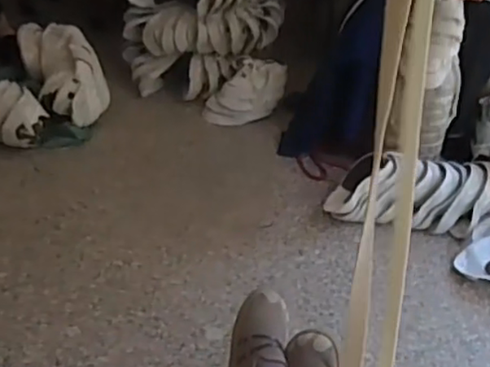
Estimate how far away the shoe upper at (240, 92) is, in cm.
182.1
